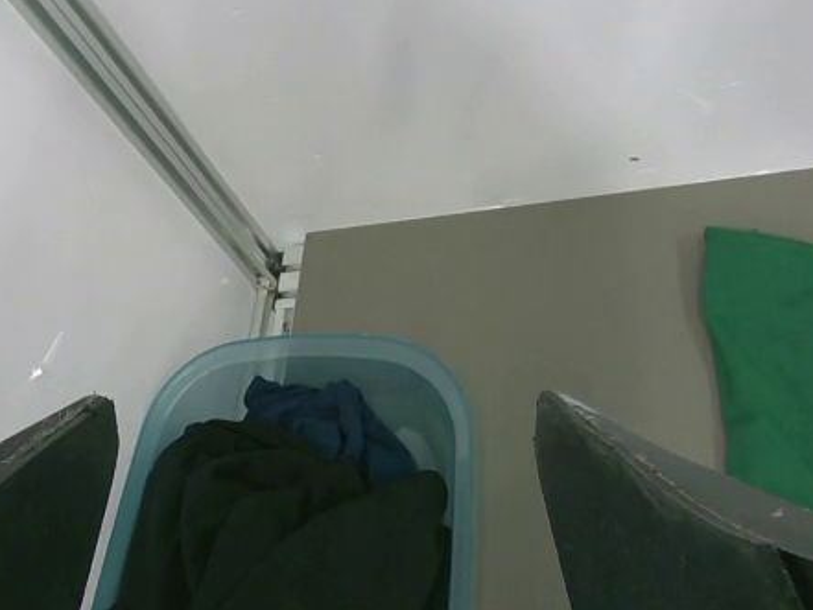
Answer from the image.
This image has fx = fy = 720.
Is the blue bin at x=412, y=391 located at the right of the gripper, in this picture? Return a boolean. True
from the fingertips, is the green cloth at x=801, y=316 under 190 millimetres away
Return a boolean. False
From the fingertips, how far forward (along the gripper axis) is the blue bin at x=412, y=391? Tell me briefly. 207 millimetres.
